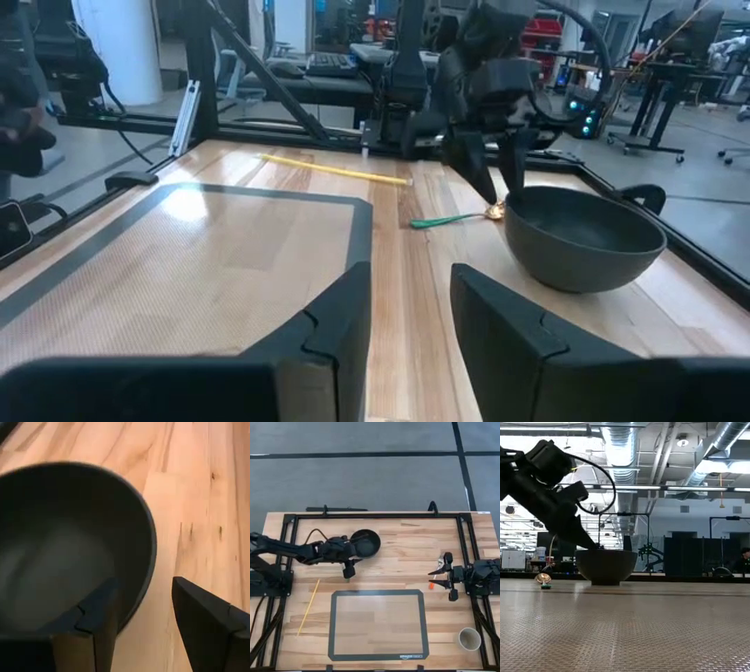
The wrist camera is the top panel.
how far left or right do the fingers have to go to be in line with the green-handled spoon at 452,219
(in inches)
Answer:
right by 3.5 inches
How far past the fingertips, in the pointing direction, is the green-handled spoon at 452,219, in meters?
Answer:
0.378 meters
